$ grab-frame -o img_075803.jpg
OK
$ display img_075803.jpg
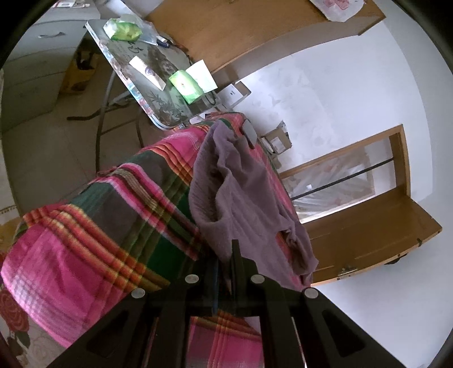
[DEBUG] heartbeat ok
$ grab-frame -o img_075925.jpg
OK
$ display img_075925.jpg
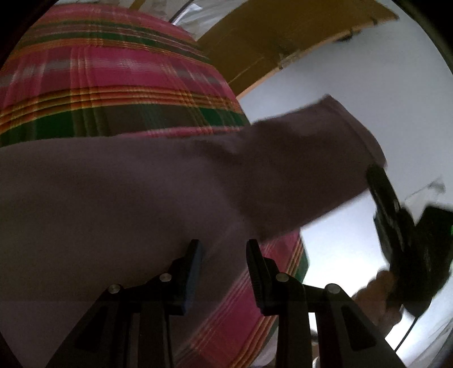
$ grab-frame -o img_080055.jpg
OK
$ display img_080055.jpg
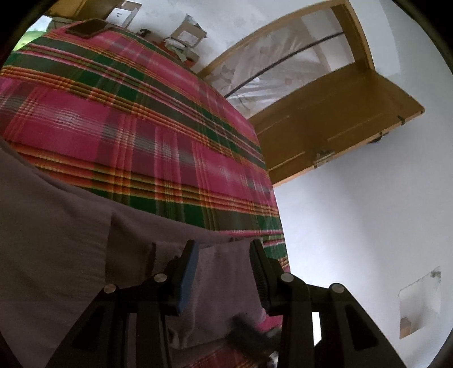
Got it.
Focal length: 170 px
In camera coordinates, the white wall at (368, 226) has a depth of 0.921 metres.
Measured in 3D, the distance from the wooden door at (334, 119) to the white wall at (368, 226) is 0.846 metres.
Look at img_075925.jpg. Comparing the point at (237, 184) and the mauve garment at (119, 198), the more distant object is the point at (237, 184).
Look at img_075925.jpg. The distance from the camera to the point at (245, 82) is 0.910 metres.
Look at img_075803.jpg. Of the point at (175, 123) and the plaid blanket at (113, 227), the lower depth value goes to the plaid blanket at (113, 227).
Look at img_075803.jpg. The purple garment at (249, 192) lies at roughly 0.305 metres from the camera.
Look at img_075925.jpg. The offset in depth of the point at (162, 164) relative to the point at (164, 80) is -0.050 metres.
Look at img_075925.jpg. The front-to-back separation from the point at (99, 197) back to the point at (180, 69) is 0.133 metres.
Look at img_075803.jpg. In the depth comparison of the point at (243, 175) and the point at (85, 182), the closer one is the point at (243, 175).
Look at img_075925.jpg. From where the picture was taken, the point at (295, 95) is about 0.978 metres away.
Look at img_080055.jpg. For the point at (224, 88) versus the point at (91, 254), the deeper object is the point at (224, 88).
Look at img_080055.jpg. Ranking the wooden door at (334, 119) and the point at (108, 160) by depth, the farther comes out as the wooden door at (334, 119).
